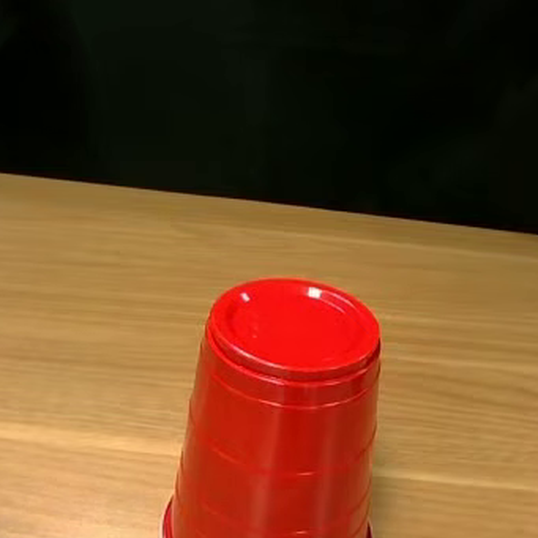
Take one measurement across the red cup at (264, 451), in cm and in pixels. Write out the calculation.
Physical size ~ 7.0 cm
Opposite edges: (183, 448), (369, 456)
Size in the image = sqrt((369 - 183)**2 + (456 - 448)**2) = 186 px
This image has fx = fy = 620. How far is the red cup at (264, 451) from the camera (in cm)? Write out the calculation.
Distance = focal length * physical size / size in the image = 620 * 7.0 / 186 = 23.3 cm
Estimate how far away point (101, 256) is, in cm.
48.6
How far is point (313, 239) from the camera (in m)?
0.552
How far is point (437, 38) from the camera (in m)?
0.563
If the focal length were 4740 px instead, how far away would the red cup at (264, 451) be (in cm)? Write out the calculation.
Distance = focal length * physical size / size in the image = 4740 * 7.0 / 186 = 178.4 cm
